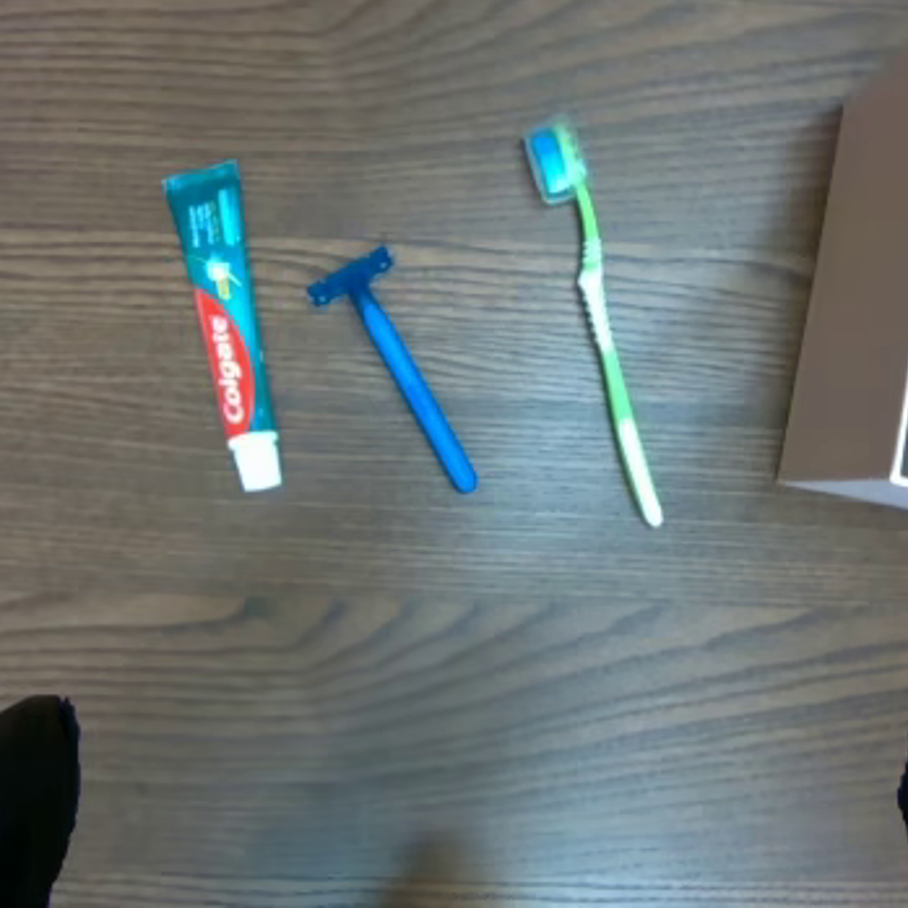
[INFO] sideways and up-down TCP shift to the Colgate toothpaste tube at x=201, y=191: left by 13.1 centimeters, up by 0.7 centimeters
[INFO] the blue razor at x=352, y=282 lateral position vs fingertips: left by 6.3 centimeters
[INFO] TCP to the blue razor at x=352, y=282 along tool axis: 29.2 centimeters
[INFO] the Colgate toothpaste tube at x=201, y=191 offset from fingertips along pointing direction: 31.3 centimeters
